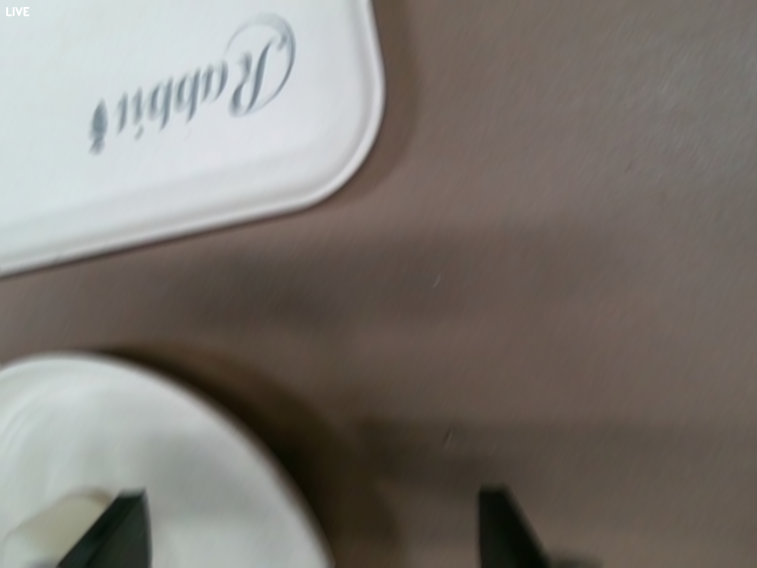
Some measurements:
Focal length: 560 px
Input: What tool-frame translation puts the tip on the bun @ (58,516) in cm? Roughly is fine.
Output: In the end effector's own frame, reaching the bun @ (58,516) takes a move of 11 centimeters to the left, 4 centimeters down and 6 centimeters forward.
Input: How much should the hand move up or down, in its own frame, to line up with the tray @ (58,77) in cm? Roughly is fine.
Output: The TCP, moving up or down in the tool frame to center on the tray @ (58,77), needs to go 14 centimeters up.
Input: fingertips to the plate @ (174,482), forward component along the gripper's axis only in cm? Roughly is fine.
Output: Measured along the approach axis, the fingertips are short of the plate @ (174,482) by 6 centimeters.
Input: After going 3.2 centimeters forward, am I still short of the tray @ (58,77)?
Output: Yes.
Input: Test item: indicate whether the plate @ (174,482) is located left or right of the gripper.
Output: With the gripper as reference, the plate @ (174,482) sits to the left.
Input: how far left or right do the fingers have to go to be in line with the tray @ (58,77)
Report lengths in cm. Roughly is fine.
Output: In the left-right direction, the tray @ (58,77) is displaced from the claw by 10 centimeters to the left.
